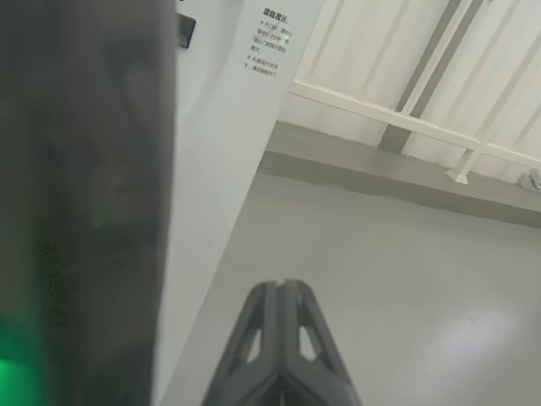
Q: Distance, the surface at (302, 187) to the surface at (489, 260)?
[1] 1 ft
[2] 2 ft
[3] 5 ft
[4] 3 ft
A: [2] 2 ft
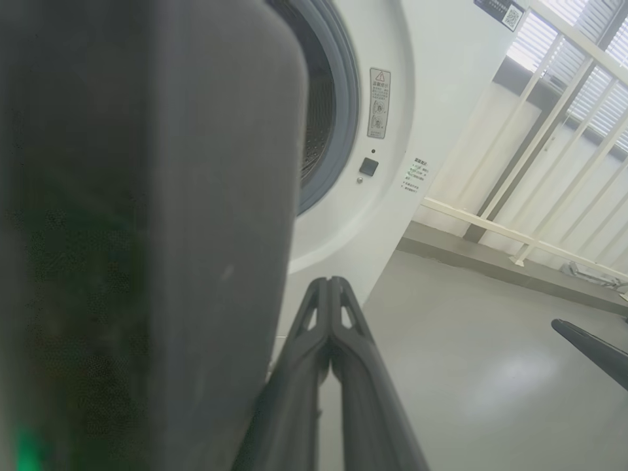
Q: Distance, the surface at (613, 227) to the surface at (512, 209)?
[1] 3 ft
[2] 4 ft
[3] 2 ft
A: [3] 2 ft
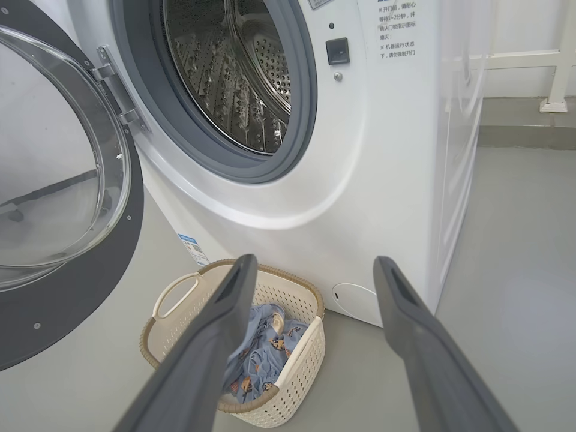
Q: Distance, the surface at (457, 62) to the surface at (542, 68)?
[1] 1 ft
[2] 3 ft
A: [2] 3 ft
